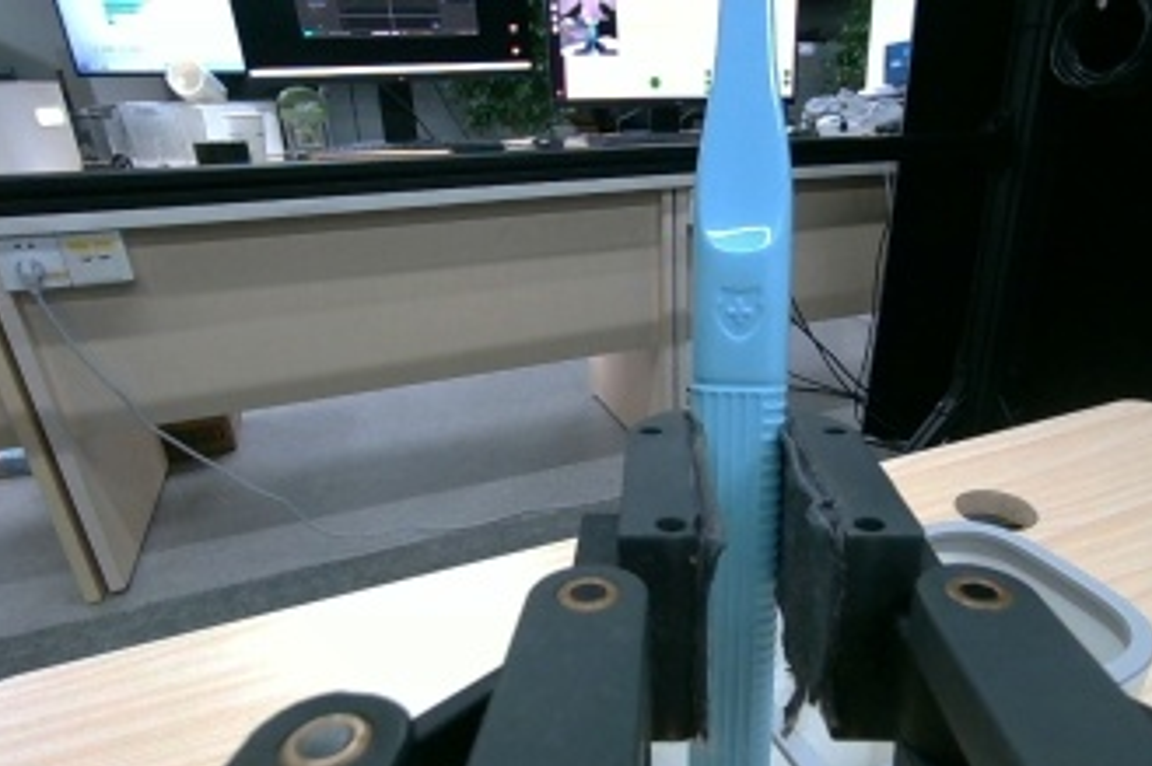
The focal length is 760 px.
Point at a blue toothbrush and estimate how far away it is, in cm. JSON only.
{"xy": [733, 435], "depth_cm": 9.6}
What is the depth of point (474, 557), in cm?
156.2
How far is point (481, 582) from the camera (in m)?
0.418
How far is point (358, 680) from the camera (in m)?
0.349
